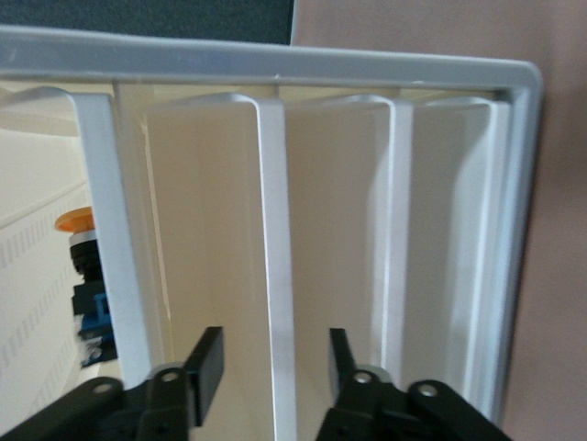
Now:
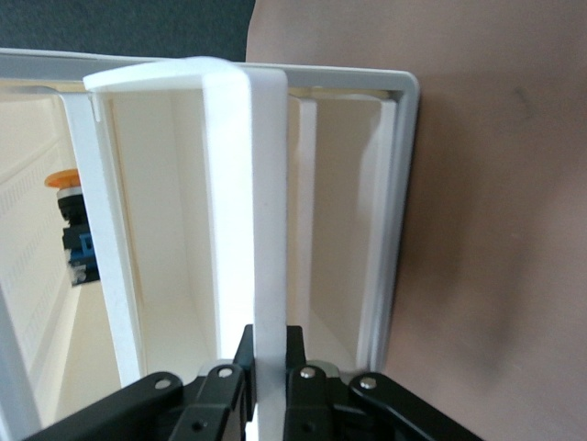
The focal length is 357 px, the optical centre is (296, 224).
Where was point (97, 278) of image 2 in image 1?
[114, 357]
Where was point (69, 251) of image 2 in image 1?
[80, 317]
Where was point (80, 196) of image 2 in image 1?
[95, 240]
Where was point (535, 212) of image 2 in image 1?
out of view
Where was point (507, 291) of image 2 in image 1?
out of view
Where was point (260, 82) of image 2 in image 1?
moved
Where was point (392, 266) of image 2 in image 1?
[508, 327]
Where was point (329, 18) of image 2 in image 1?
[391, 31]
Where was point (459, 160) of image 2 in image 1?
out of view
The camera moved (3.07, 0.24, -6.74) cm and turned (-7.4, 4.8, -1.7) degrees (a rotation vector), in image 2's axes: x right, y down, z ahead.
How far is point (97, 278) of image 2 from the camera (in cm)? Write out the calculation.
Match in image 1: (114, 357)
Lens distortion: small
With the camera's turn undone = (114, 357) rotated by (7.4, -4.8, 1.7) degrees = (79, 306)
Disparity in y = 306 − 278 = 28 px
Pixels from centre = 306 − 224 = 82 px
Depth = (focal length × move down − pixels from centre × move ahead) ÷ disparity = (357 × 0.24 − 82 × (-6.74)) ÷ 28 = (85.68 − (-552.68)) ÷ 28 = 638.36 ÷ 28 = 22.8 cm
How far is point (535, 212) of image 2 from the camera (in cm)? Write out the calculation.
Match in image 1: out of view, so can't triangulate
Estimated depth ≈ 19.6 cm
